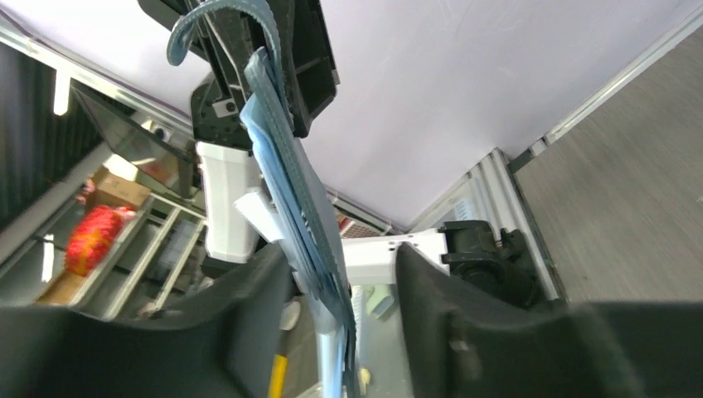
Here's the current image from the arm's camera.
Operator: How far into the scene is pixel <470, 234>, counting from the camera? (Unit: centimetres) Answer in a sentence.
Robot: It's 45.0 cm away.
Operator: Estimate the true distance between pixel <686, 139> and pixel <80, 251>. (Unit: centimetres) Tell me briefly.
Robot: Just about 397.7 cm.
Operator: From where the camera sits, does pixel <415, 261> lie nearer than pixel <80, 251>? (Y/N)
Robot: Y
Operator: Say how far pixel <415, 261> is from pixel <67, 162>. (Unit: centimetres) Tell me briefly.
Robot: About 467.0 cm.
